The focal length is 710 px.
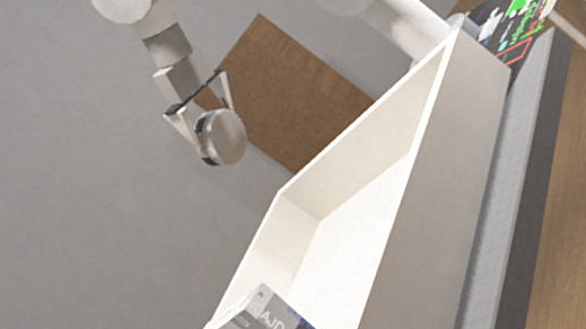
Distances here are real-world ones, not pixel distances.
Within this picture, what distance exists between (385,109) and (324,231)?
0.221 m

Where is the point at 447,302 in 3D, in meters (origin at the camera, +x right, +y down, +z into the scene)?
(0.118, 0.105, 0.535)

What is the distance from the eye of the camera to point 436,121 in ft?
2.076

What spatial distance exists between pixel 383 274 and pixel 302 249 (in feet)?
1.538

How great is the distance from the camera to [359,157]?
0.898 metres

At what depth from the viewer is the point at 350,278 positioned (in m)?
0.770

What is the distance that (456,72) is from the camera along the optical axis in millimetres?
686

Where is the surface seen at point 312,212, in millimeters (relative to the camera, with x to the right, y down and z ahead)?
(28, 68, 1009)

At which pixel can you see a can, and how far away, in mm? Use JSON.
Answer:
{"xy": [220, 138], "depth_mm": 1051}

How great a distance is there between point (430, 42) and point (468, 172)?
0.339 m

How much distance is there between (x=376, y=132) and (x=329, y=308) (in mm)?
221

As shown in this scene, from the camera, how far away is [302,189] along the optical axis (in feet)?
3.224

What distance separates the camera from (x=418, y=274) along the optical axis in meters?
0.533

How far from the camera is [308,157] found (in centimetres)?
284.9

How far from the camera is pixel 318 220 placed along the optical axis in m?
1.016
